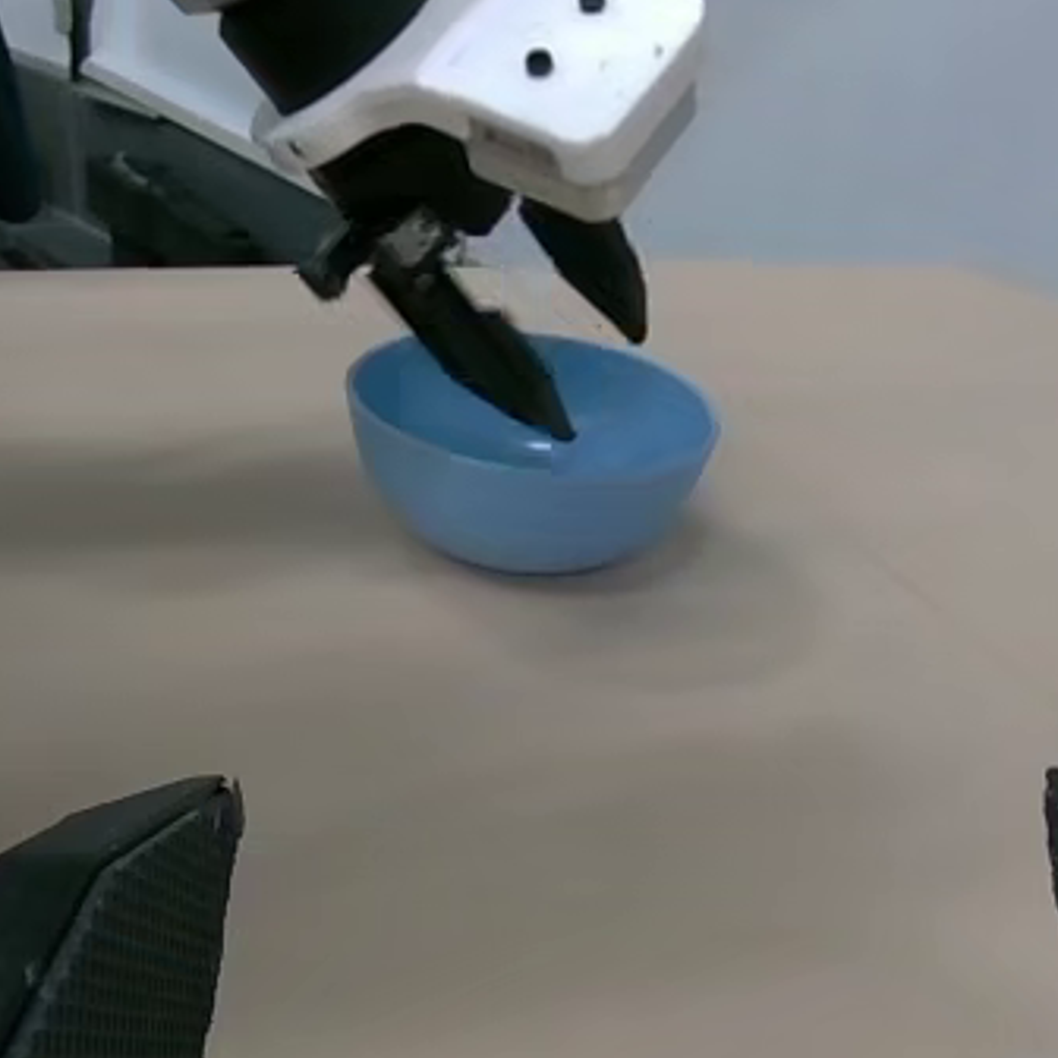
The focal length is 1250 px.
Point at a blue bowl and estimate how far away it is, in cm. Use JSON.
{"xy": [505, 521], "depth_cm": 40.1}
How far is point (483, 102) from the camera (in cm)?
27.5
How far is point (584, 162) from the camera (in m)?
0.268
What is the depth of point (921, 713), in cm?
39.2
